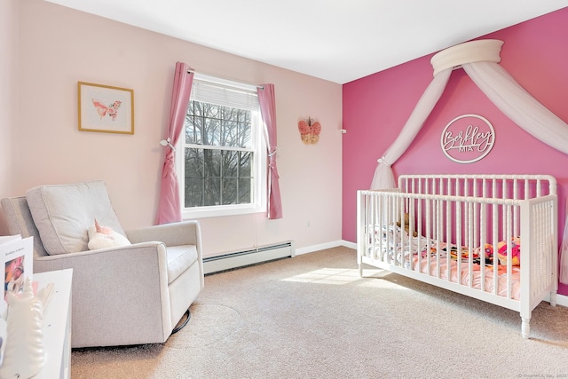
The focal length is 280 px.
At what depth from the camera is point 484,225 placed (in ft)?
6.41

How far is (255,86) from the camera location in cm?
317

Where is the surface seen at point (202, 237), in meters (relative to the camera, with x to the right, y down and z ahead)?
(-0.86, 0.50, 2.94)

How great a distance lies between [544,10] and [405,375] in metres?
2.90

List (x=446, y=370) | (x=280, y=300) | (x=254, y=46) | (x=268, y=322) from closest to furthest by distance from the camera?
(x=446, y=370) → (x=268, y=322) → (x=280, y=300) → (x=254, y=46)

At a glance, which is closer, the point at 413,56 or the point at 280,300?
the point at 280,300

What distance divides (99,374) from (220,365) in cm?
62

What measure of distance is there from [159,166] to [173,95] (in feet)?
2.24

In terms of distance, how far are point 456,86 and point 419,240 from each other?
63.9 inches

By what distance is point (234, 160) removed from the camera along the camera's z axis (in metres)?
3.23

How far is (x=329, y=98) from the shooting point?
12.9 feet

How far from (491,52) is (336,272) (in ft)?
8.18

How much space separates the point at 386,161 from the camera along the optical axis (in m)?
3.32

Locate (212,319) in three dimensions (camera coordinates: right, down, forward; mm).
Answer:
(-512, 929, 1999)

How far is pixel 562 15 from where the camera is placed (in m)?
2.20

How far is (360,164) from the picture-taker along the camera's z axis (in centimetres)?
383

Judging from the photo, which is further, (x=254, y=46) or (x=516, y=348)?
(x=254, y=46)

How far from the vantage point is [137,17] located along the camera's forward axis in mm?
2369

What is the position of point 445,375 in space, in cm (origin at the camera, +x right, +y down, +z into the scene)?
(83, 96, 144)

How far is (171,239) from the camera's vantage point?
2.24 m

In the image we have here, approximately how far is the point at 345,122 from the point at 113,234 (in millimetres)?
3245

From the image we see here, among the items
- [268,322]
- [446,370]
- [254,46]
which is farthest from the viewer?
[254,46]

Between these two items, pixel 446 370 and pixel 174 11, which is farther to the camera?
pixel 174 11
